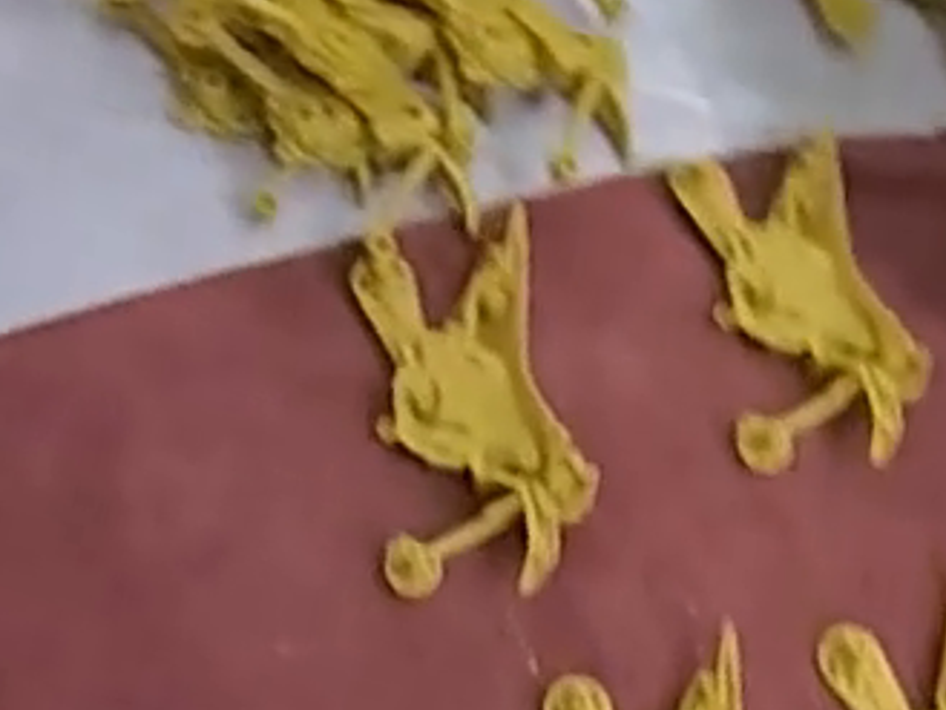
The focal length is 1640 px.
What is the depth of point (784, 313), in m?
0.450
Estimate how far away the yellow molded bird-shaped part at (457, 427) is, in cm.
43.3
